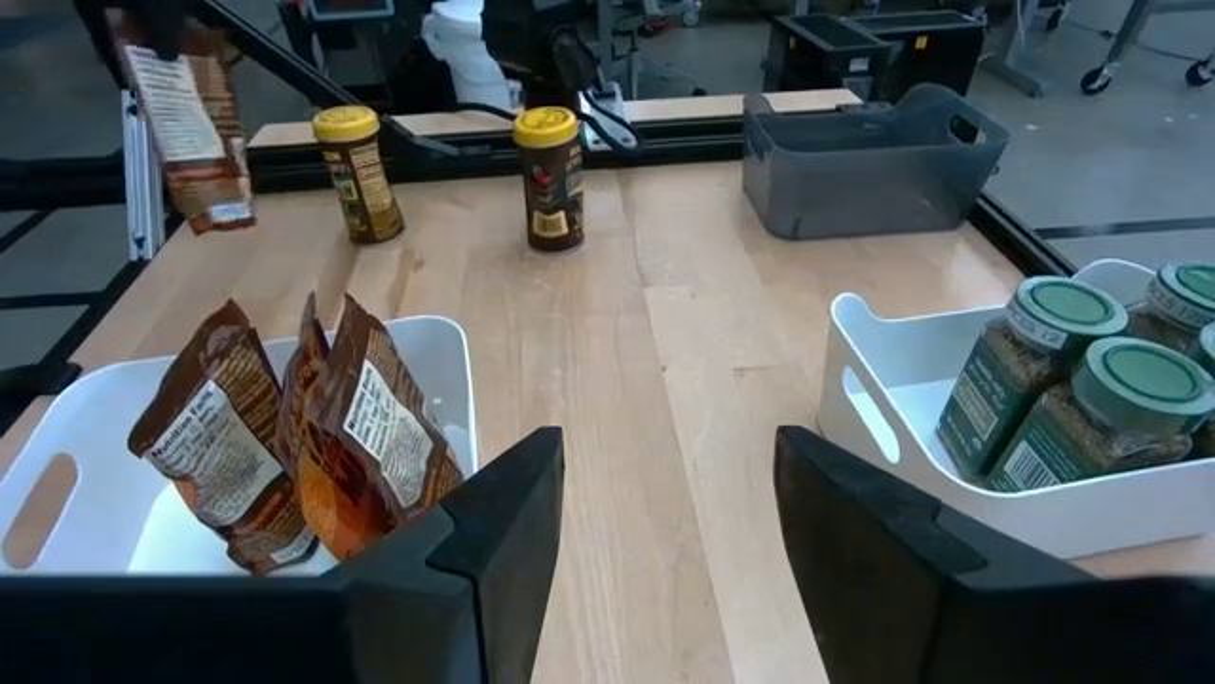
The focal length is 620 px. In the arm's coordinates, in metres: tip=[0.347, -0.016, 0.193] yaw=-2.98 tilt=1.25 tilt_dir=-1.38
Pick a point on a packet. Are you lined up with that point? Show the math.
Packet: pixel (185, 114)
Spot straight below the gripper: below the picture
Gap right in the picture ≈ -0.266 m
Gap up in the picture ≈ 0.289 m
Picture right, in the arm's axes = (cos(yaw), sin(yaw)) = (cos(-2.98), sin(-2.98)) = (-0.987, -0.161)
Picture up, in the arm's axes = (-sin(yaw), cos(yaw)) = (0.161, -0.987)
Move = gap right · picture right + gap up · picture up = -0.266 · (-0.987, -0.161) + 0.289 · (0.161, -0.987) = (0.309, -0.242) m
New position = tip + move = (0.347, -0.016) + (0.309, -0.242) = (0.656, -0.258) m
Distance to move = √(0.309² + (-0.242)²) = 0.392 m
Lined up (within 0.02 m)? 0.392 ≥ 0.02, so no
